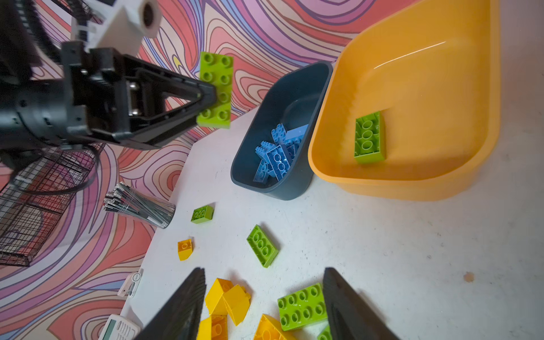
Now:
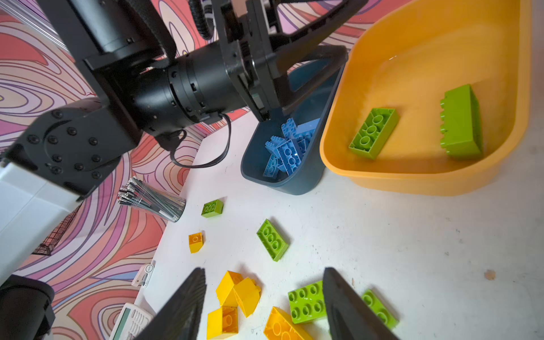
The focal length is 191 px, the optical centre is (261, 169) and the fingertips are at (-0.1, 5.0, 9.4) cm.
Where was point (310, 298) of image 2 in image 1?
[299, 304]
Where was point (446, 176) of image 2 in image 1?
[427, 182]
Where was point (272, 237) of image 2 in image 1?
[262, 243]
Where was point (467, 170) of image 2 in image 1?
[446, 176]
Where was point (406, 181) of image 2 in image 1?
[391, 187]
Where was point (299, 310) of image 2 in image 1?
[289, 317]
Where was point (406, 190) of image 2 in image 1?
[391, 196]
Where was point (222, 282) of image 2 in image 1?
[211, 290]
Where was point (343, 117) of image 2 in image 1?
[331, 123]
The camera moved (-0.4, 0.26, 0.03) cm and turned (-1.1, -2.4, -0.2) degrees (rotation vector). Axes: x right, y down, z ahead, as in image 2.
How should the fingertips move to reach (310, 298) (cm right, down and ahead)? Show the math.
Match in image 1: (299, 304)
Lens distortion: small
Without the rotation = (299, 304) rotated by (1.1, 2.4, 0.2) degrees = (306, 300)
Parallax in x = 306 - 310 = -4 px, too small to triangulate
Depth by eye ~ 22.4 cm
Right of the camera ~ 5.9 cm
Down from the camera ~ 14.3 cm
From the fingertips = (right, down, depth) - fingertips = (5.9, 14.3, 22.4) - (-0.1, 5.0, 9.4) = (6.0, 9.3, 13.0) cm
Would closing now pinch that exact spot? no
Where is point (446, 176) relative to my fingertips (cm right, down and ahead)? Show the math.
Match in image 1: (427, 182)
Lens distortion: small
Without the rotation = (427, 182) rotated by (1.1, 2.4, 0.2) degrees = (441, 179)
Parallax in x = 441 - 446 = -5 px, too small to triangulate
Depth by eye ~ 14.7 cm
Right of the camera ~ 14.4 cm
Down from the camera ~ 0.5 cm
From the fingertips = (right, down, depth) - fingertips = (14.4, 0.5, 14.7) - (-0.1, 5.0, 9.4) = (14.5, -4.5, 5.3) cm
Would closing now pinch that exact spot? no
